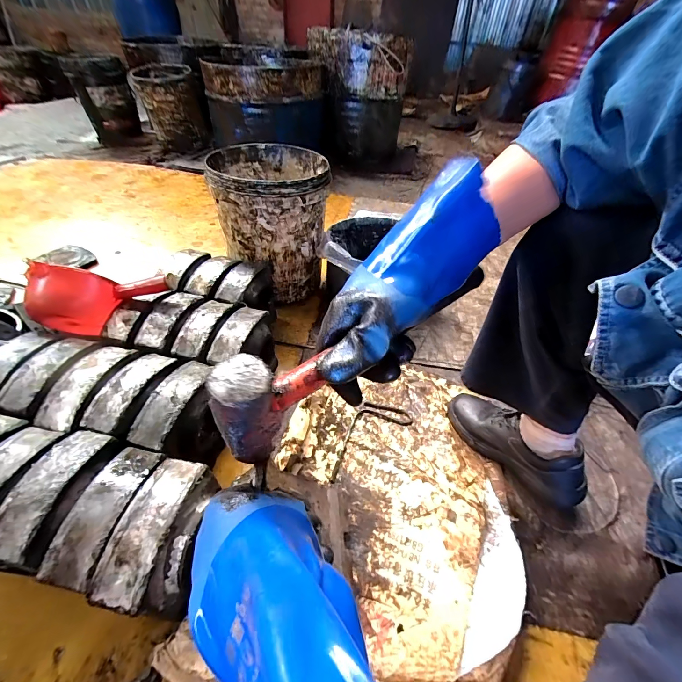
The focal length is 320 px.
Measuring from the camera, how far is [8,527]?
14.37 inches

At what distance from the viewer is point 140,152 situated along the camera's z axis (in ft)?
5.23

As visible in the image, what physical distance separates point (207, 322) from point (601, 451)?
2.726 ft

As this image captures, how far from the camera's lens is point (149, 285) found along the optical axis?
2.043 ft

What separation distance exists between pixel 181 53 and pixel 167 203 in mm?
751

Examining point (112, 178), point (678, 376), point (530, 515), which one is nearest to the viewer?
point (678, 376)

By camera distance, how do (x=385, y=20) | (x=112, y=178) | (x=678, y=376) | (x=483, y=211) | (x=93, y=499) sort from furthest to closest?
(x=385, y=20) → (x=112, y=178) → (x=93, y=499) → (x=483, y=211) → (x=678, y=376)

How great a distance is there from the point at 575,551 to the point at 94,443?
75.0cm

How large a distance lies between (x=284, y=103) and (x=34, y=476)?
52.02 inches

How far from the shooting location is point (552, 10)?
1849mm

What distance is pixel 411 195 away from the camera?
4.402 feet

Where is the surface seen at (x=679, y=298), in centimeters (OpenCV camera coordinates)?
(21.2, -2.7, 20.3)

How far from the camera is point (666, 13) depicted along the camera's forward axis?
0.22 m

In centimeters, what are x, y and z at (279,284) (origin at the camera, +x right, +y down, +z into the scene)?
(-16.5, -15.1, 86.0)

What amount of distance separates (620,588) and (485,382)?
373mm

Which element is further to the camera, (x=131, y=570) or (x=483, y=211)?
(x=131, y=570)

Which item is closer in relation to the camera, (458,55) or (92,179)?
(92,179)

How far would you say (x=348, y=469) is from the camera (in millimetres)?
610

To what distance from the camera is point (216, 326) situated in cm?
61.7

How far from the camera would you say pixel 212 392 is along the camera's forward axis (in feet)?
0.66

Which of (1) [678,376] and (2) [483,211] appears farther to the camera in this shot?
(2) [483,211]

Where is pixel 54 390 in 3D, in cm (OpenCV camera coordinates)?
(-44.1, 7.6, 49.7)

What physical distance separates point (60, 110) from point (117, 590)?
2.48 meters
